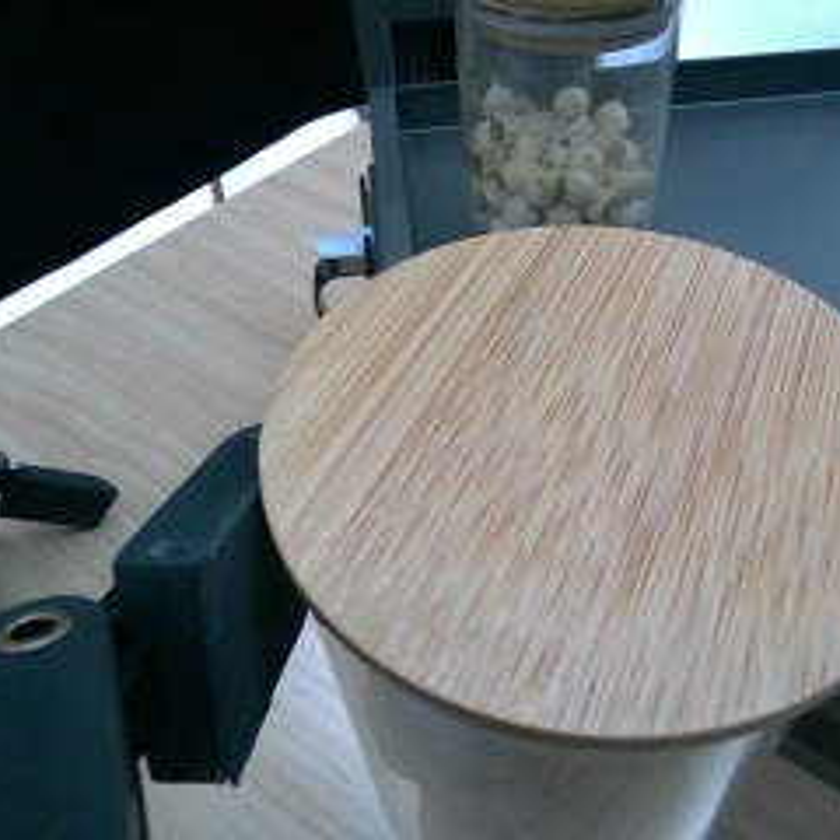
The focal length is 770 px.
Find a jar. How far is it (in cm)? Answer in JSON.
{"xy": [565, 61], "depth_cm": 18.7}
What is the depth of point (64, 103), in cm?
105.1
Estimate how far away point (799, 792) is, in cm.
23.7
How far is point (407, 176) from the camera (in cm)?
27.5
